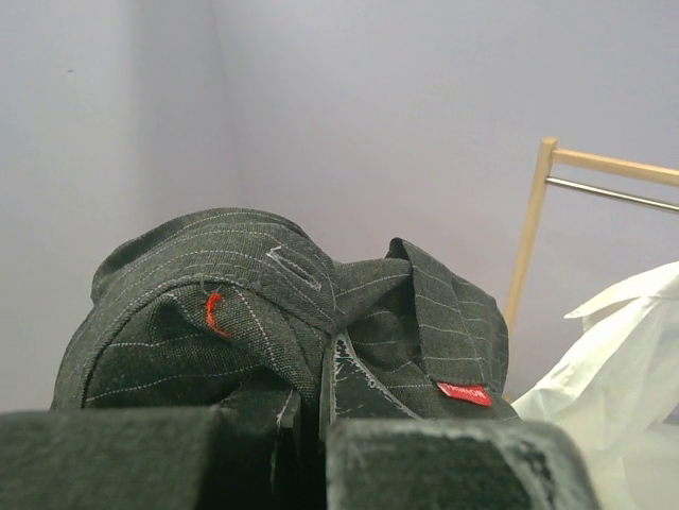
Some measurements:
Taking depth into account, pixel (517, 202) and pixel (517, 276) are 187 mm apart.
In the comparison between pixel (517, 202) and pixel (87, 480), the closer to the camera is pixel (87, 480).
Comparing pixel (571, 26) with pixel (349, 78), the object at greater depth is pixel (349, 78).
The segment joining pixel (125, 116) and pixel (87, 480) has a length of 664 mm.
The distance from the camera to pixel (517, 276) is 560 mm.
